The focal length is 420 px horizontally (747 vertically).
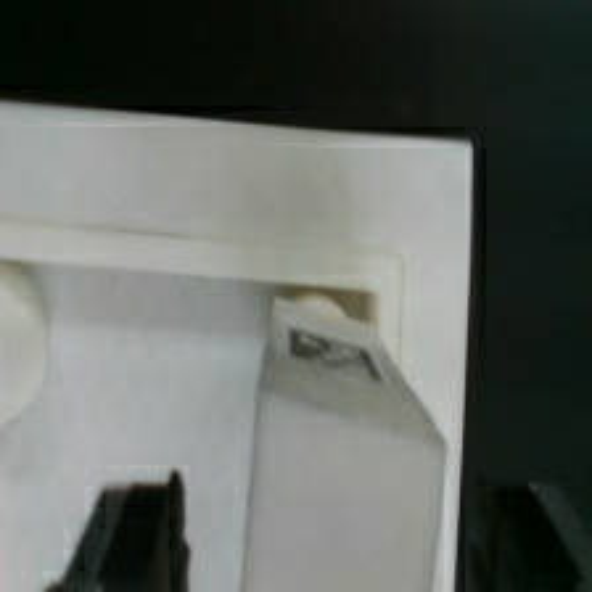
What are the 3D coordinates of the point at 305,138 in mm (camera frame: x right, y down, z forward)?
(2, -26, 127)

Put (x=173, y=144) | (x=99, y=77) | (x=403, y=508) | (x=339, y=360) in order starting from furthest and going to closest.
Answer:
1. (x=99, y=77)
2. (x=173, y=144)
3. (x=339, y=360)
4. (x=403, y=508)

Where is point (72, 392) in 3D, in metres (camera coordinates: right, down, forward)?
(-0.085, 0.021, 0.157)

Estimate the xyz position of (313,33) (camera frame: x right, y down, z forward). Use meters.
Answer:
(0.005, -0.053, 0.153)

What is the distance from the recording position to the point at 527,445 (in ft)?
0.531

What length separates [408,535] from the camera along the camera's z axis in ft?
0.233

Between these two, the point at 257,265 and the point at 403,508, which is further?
the point at 257,265

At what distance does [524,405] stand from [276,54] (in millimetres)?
120

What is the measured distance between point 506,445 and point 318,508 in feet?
0.394

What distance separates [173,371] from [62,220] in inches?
1.89

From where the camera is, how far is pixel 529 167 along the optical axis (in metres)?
0.156

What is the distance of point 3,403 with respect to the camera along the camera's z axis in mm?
145

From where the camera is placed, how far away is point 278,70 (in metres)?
0.153

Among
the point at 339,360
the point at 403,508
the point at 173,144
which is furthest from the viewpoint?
the point at 173,144

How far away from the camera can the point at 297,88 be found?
0.154 metres

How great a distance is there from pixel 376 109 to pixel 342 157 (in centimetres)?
3.4

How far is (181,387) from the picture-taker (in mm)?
158

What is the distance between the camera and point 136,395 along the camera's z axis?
0.517 feet

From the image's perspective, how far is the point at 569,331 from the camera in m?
0.160

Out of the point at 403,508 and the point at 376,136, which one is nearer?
the point at 403,508

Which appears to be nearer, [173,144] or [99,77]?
[173,144]

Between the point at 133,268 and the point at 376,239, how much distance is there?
75mm
